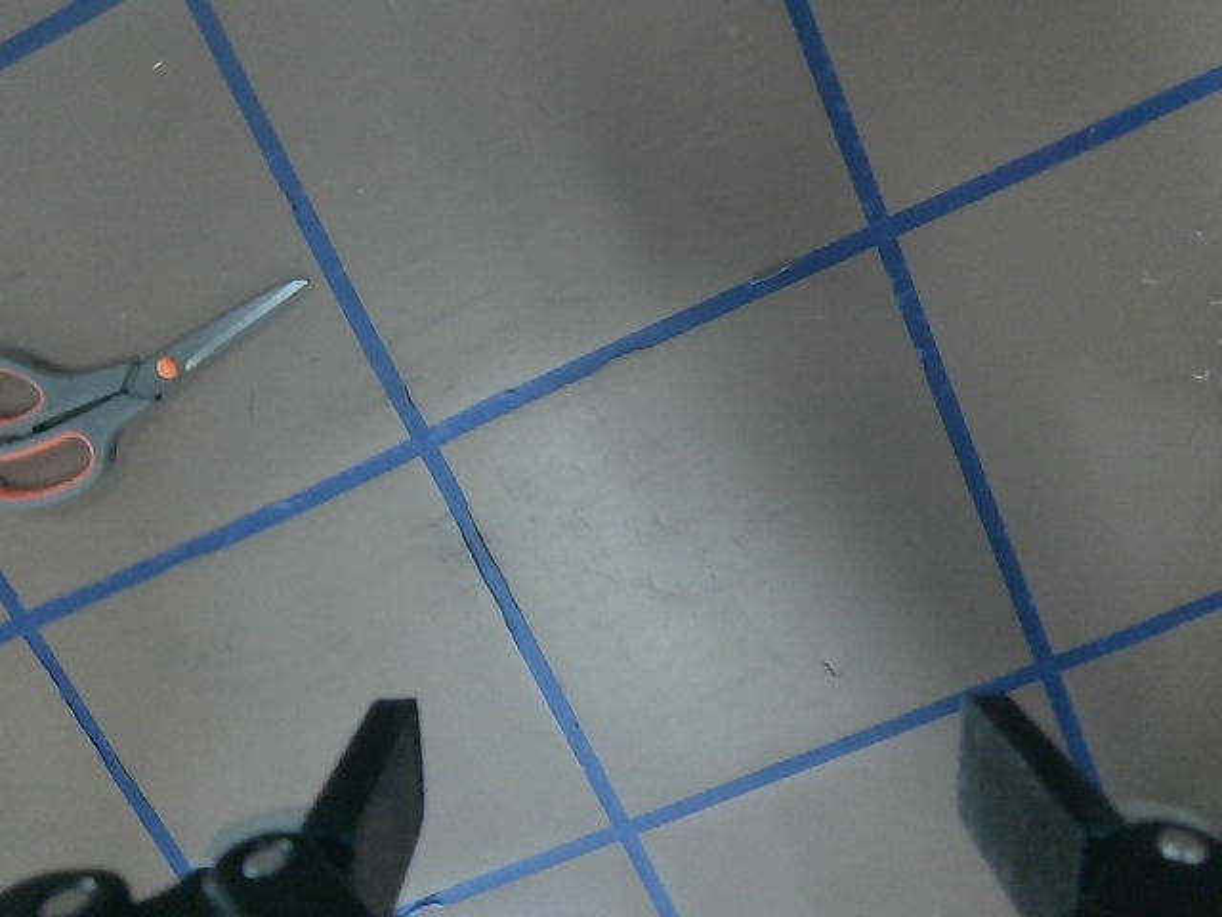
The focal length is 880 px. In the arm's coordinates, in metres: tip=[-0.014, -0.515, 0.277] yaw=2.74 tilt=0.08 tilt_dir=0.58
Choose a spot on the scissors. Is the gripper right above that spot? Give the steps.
Scissors: pixel (62, 430)
Going straight down, the gripper lands at: (666, 481)
Gap right in the image ≈ -0.296 m
Gap up in the image ≈ 0.026 m
Image right, in the arm's axes = (cos(yaw), sin(yaw)) = (cos(2.74), sin(2.74)) = (-0.920, 0.391)
Image up, in the arm's axes = (-sin(yaw), cos(yaw)) = (-0.391, -0.920)
Move = gap right · image right + gap up · image up = -0.296 · (-0.920, 0.391) + 0.026 · (-0.391, -0.920) = (0.262, -0.140) m
New position = tip + move = (-0.014, -0.515) + (0.262, -0.140) = (0.248, -0.655) m
Distance to move = √(0.262² + (-0.140)²) = 0.297 m
Lined up (within 0.02 m)? 0.297 ≥ 0.02, so no
